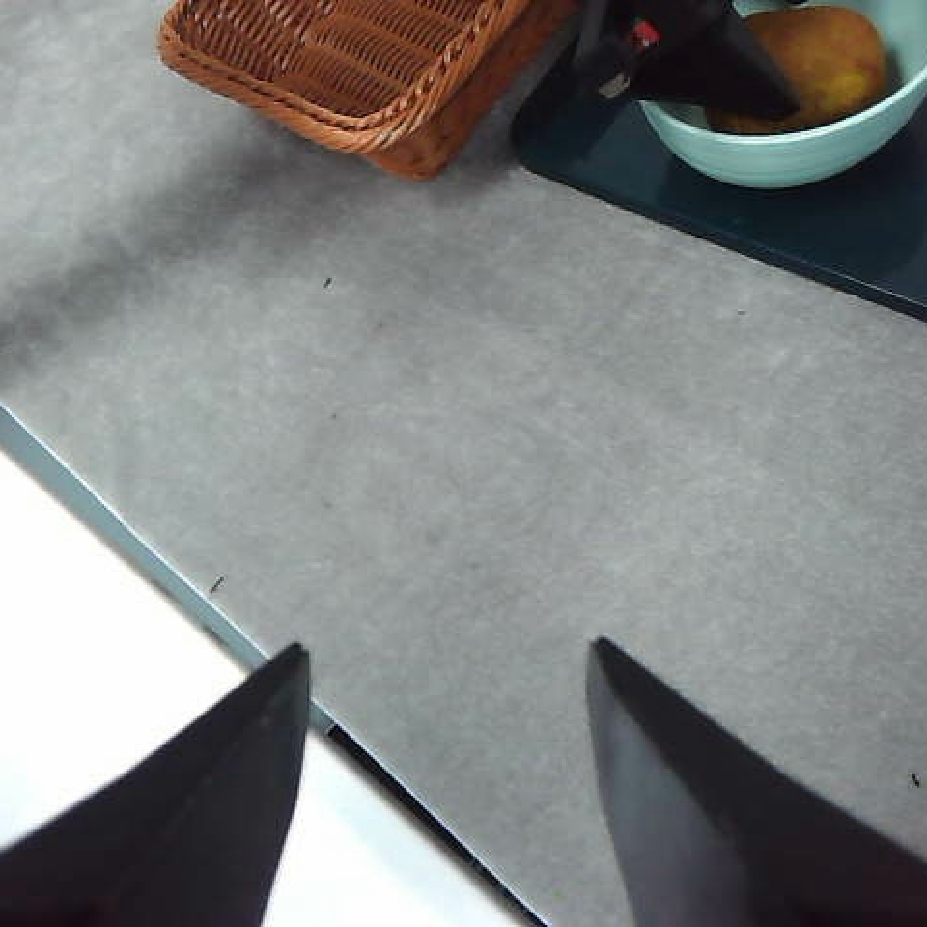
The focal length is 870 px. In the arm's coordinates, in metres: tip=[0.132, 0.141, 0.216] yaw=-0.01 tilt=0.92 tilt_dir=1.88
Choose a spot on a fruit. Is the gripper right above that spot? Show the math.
Fruit: pixel (814, 68)
Where the gripper would land: (669, 818)
Gap right in the image ≈ 0.091 m
Gap up in the image ≈ 0.258 m
Image right, in the arm's axes = (cos(yaw), sin(yaw)) = (cos(-0.01), sin(-0.01)) = (1.000, -0.010)
Image up, in the arm's axes = (-sin(yaw), cos(yaw)) = (0.010, 1.000)
Move = gap right · image right + gap up · image up = 0.091 · (1.000, -0.010) + 0.258 · (0.010, 1.000) = (0.094, 0.257) m
New position = tip + move = (0.132, 0.141) + (0.094, 0.257) = (0.226, 0.398) m
Distance to move = √(0.094² + 0.257²) = 0.274 m
Lined up (within 0.02 m)? 0.274 ≥ 0.02, so no
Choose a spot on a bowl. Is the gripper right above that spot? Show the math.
Bowl: pixel (814, 145)
Where the gripper would land: (669, 818)
Gap right in the image ≈ 0.083 m
Gap up in the image ≈ 0.214 m
Image right, in the arm's axes = (cos(yaw), sin(yaw)) = (cos(-0.01), sin(-0.01)) = (1.000, -0.010)
Image up, in the arm's axes = (-sin(yaw), cos(yaw)) = (0.010, 1.000)
Move = gap right · image right + gap up · image up = 0.083 · (1.000, -0.010) + 0.214 · (0.010, 1.000) = (0.085, 0.213) m
New position = tip + move = (0.132, 0.141) + (0.085, 0.213) = (0.217, 0.354) m
Distance to move = √(0.085² + 0.213²) = 0.229 m
Lined up (within 0.02 m)? 0.229 ≥ 0.02, so no
